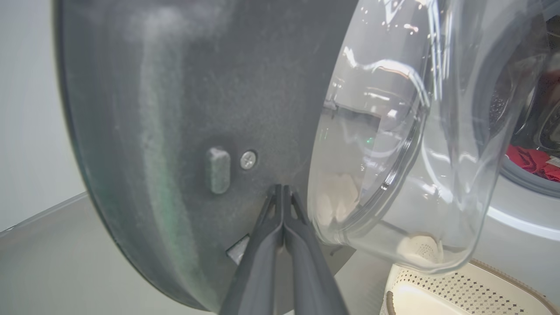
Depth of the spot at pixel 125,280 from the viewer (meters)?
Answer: 0.488m
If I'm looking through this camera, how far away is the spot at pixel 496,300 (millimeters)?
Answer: 407mm
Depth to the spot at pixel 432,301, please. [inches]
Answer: 18.7in
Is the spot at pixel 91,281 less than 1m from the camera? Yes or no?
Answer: Yes
